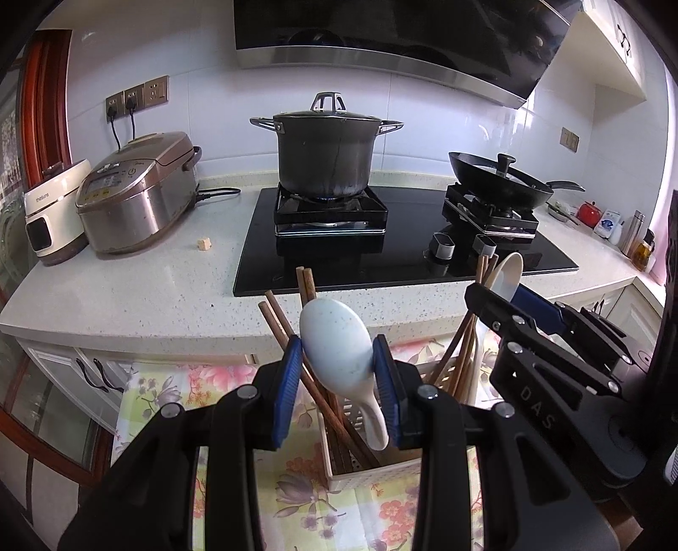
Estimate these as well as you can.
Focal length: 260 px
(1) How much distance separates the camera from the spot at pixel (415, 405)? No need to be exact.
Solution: 0.08 m
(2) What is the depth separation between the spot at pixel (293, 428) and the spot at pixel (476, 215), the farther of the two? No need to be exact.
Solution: 0.27 m
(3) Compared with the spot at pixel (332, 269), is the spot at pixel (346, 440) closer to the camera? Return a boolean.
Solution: true
